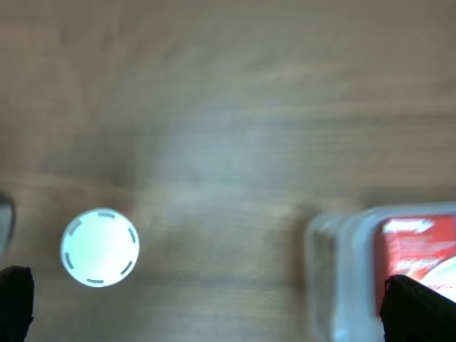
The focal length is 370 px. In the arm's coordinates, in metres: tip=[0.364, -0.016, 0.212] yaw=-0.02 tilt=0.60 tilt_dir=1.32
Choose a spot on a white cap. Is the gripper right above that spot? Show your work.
White cap: at (100, 241)
Going straight down, the gripper lands at: (165, 230)
Offset right in the image ≈ -0.036 m
Offset up in the image ≈ 0.004 m
Image right, in the arm's axes = (cos(yaw), sin(yaw)) = (cos(-0.02), sin(-0.02)) = (1.000, -0.020)
Image up, in the arm's axes = (-sin(yaw), cos(yaw)) = (0.020, 1.000)
Move = offset right × image right + offset up × image up = -0.036 × (1.000, -0.020) + 0.004 × (0.020, 1.000) = (-0.036, 0.005) m
Goal = tip + move = (0.364, -0.016) + (-0.036, 0.005) = (0.328, -0.011) m
Distance to move = √((-0.036)² + 0.005²) = 0.036 m
Lined up (within 0.02 m)? 0.036 ≥ 0.02, so no
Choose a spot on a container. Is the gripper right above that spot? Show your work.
Container: at (341, 231)
Going straight down, the gripper lands at: (165, 230)
Offset right in the image ≈ 0.159 m
Offset up in the image ≈ -0.001 m
Image right, in the arm's axes = (cos(yaw), sin(yaw)) = (cos(-0.02), sin(-0.02)) = (1.000, -0.020)
Image up, in the arm's axes = (-sin(yaw), cos(yaw)) = (0.020, 1.000)
Move = offset right × image right + offset up × image up = 0.159 × (1.000, -0.020) + (-0.001) × (0.020, 1.000) = (0.159, -0.004) m
Goal = tip + move = (0.364, -0.016) + (0.159, -0.004) = (0.523, -0.020) m
Distance to move = √(0.159² + (-0.004)²) = 0.159 m
Lined up (within 0.02 m)? 0.159 ≥ 0.02, so no
